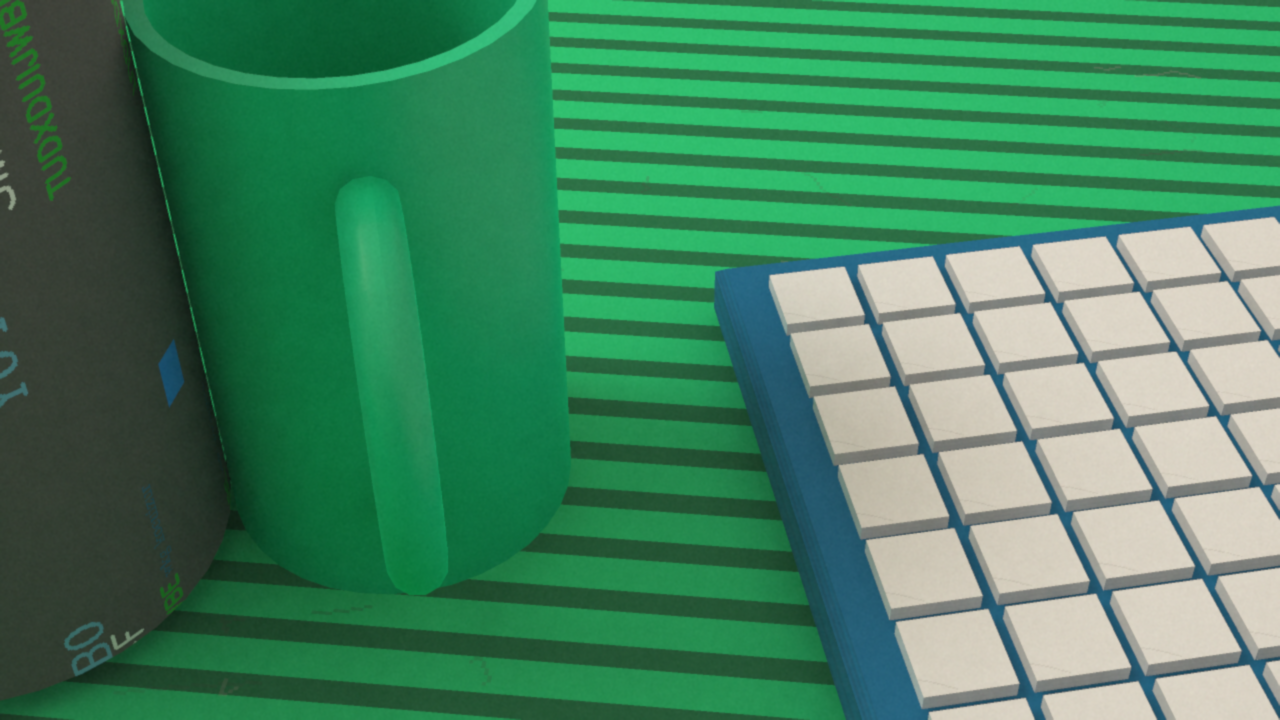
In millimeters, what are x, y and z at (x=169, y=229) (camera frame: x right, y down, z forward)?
(-78, -22, 294)

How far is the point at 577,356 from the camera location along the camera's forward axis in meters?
0.37

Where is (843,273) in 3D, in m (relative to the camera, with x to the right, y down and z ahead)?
(0.042, -0.018, 0.367)

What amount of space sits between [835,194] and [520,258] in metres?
0.14

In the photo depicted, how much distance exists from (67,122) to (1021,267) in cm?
19.9

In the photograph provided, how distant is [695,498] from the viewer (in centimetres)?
34.2

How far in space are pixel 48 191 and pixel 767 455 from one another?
0.482 feet

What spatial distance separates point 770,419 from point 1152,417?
0.07 metres

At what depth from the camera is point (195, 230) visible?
0.28m

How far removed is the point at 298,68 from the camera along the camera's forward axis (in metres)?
0.32

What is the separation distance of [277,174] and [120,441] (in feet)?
0.18

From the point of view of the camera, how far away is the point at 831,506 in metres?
0.32

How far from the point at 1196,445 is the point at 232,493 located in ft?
0.60

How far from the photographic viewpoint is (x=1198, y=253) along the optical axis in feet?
1.22

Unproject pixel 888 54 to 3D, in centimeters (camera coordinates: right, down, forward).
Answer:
(6.5, -8.0, 46.4)

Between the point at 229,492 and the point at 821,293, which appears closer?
the point at 229,492

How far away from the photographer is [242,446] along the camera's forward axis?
313 millimetres

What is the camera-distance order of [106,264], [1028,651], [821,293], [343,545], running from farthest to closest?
1. [821,293]
2. [343,545]
3. [1028,651]
4. [106,264]

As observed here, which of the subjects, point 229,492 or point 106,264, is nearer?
point 106,264

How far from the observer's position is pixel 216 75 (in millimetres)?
256

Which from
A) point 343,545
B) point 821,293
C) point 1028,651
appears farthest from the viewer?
point 821,293

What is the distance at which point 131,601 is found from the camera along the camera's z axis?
11.92 inches
